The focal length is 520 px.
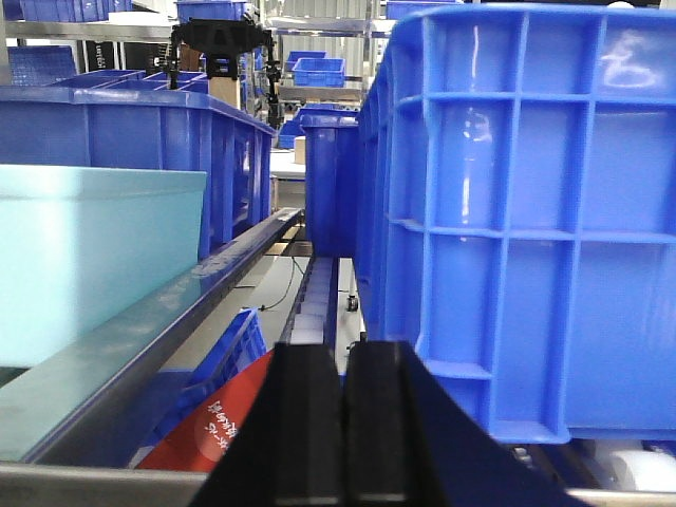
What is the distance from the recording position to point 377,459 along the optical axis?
77 mm

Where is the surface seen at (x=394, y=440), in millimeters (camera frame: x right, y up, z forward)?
(9, -31, 81)

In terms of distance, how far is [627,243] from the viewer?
0.637ft

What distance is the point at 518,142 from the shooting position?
197mm

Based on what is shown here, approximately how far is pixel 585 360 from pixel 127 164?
1.430 feet

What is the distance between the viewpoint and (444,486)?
0.07 m

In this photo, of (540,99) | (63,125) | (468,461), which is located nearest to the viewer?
(468,461)

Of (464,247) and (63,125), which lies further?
(63,125)

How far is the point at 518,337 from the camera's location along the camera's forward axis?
0.714 ft

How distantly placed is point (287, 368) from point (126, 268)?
0.28 m

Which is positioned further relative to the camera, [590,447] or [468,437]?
[590,447]

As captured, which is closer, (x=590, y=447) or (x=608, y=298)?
(x=608, y=298)

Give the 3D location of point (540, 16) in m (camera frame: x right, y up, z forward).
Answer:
(0.070, 0.077, 0.184)

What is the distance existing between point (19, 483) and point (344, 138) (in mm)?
522

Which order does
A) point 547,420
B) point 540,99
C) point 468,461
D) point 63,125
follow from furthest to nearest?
1. point 63,125
2. point 547,420
3. point 540,99
4. point 468,461

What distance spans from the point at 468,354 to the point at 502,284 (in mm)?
34

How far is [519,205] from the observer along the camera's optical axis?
201 millimetres

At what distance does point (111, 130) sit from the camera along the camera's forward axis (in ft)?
1.64

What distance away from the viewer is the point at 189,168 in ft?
1.72

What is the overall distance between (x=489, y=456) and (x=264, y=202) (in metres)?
0.81

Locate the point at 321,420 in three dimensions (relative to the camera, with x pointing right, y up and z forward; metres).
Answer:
(-0.002, -0.029, 0.084)

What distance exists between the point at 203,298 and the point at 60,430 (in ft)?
0.63

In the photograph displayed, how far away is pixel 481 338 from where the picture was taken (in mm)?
211
